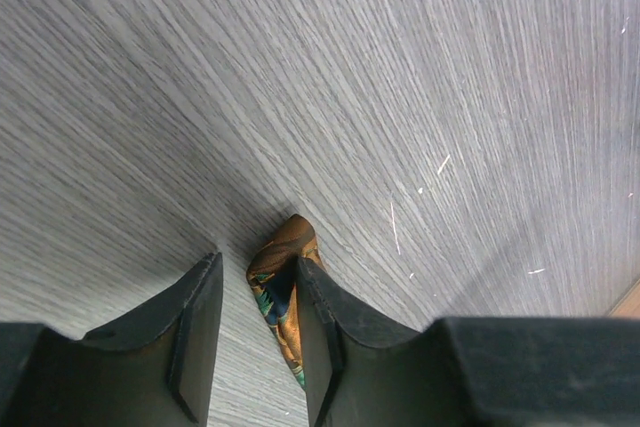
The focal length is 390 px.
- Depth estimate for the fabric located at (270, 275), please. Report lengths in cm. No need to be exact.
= 15
